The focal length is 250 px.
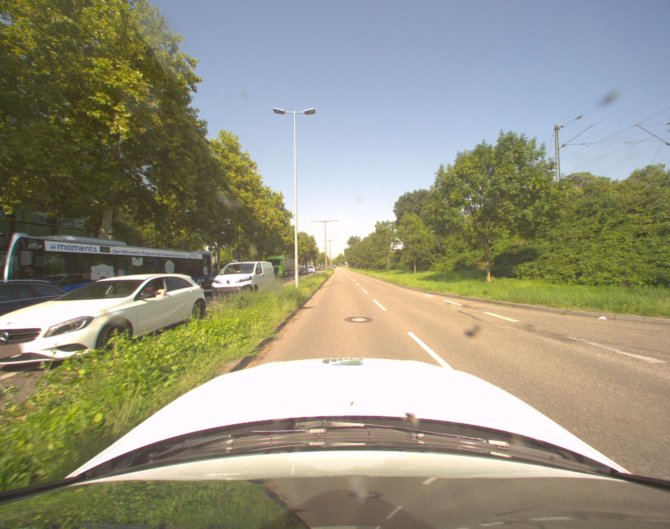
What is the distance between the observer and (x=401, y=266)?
153 ft

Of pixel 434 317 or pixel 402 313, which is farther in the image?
pixel 402 313

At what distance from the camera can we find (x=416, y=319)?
7.36m

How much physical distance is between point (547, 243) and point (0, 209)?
104ft

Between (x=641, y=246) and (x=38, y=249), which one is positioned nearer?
(x=38, y=249)

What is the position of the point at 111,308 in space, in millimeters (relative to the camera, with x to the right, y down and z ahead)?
(-4192, 815, 4596)

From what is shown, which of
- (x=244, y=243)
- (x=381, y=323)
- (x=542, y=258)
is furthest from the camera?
(x=244, y=243)

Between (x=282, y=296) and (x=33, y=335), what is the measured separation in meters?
6.34

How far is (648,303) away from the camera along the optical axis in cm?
697

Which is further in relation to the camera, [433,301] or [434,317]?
[433,301]

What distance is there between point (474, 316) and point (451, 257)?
73.3 ft

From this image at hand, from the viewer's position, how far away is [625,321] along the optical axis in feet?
22.4

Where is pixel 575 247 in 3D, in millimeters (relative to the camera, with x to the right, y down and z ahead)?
(13648, -906, 14504)

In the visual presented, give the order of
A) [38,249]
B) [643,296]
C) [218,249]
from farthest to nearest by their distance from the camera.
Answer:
[218,249] > [38,249] > [643,296]

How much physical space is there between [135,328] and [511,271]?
1812 cm

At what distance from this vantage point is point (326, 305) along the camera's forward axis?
10493 millimetres

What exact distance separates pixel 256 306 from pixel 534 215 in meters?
13.3

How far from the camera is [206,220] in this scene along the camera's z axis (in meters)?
25.6

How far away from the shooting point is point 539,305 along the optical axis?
347 inches

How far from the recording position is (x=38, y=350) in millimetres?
3738

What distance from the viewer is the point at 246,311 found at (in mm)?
6275

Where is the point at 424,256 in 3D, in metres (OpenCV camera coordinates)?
(11.48, -0.92, 33.83)

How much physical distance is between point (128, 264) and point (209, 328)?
507 inches
